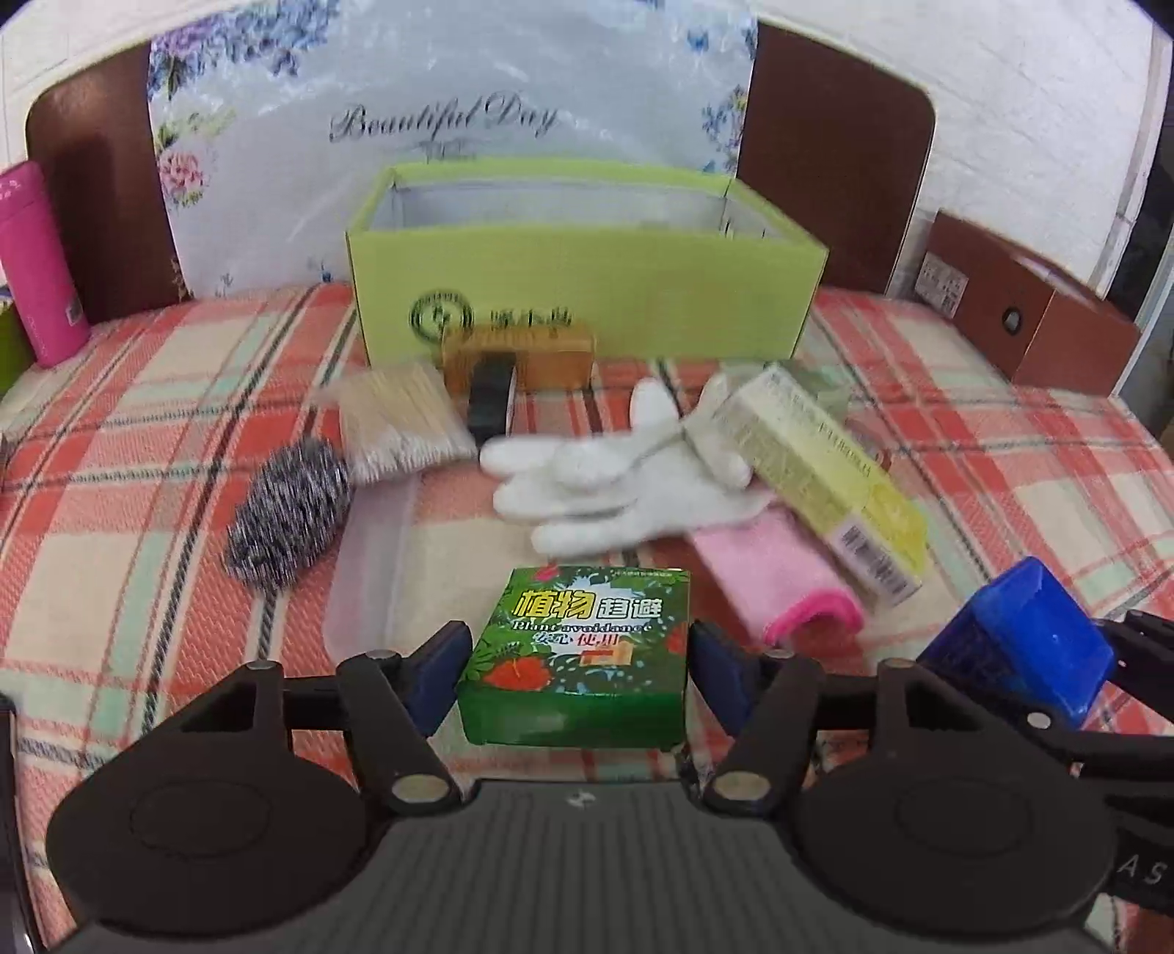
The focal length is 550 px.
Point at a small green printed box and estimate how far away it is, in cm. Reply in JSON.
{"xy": [579, 649], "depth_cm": 12.7}
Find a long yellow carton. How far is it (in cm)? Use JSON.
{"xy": [821, 483], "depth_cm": 21.0}
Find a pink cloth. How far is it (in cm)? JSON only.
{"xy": [771, 579], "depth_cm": 19.4}
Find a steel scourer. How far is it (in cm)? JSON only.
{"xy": [290, 509], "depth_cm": 18.8}
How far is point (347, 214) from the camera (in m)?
0.363
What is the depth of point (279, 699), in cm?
7.9
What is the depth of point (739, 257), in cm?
28.1
